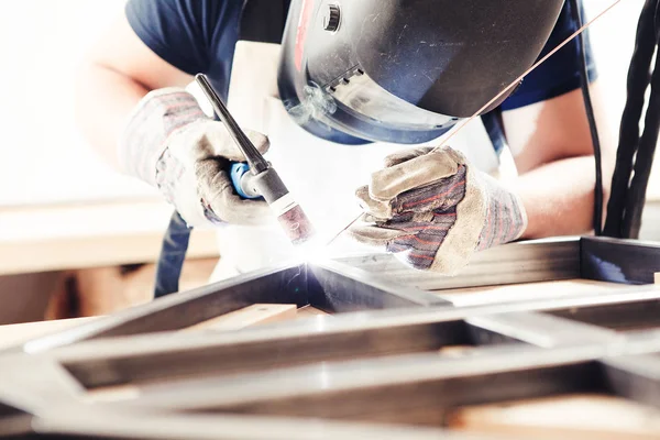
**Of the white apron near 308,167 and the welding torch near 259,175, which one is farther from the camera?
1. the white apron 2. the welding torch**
1.

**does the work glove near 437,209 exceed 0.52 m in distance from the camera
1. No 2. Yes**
2.

